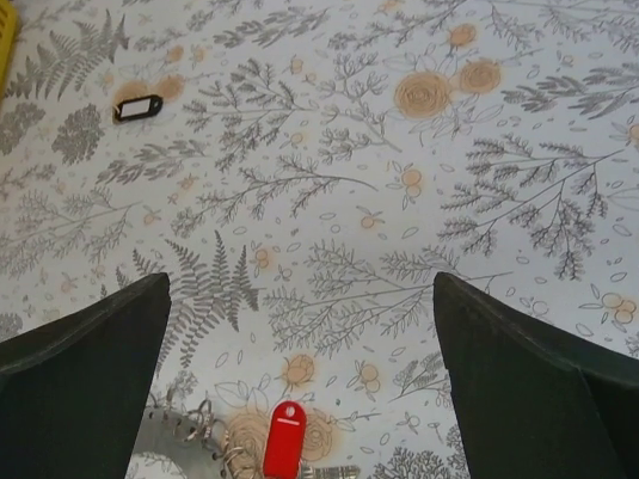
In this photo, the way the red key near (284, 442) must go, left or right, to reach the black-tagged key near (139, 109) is left.
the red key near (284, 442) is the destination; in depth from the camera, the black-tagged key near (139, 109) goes closer
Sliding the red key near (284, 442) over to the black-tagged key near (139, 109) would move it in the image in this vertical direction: up.
